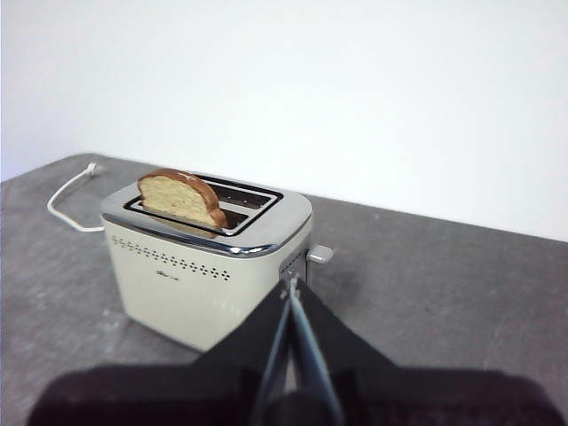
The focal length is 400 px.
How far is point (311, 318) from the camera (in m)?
0.100
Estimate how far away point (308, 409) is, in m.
0.090
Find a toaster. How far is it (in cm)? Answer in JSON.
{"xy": [192, 279], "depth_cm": 43.5}
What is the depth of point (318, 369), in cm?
8.3
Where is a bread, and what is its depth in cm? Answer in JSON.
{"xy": [170, 191], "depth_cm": 43.9}
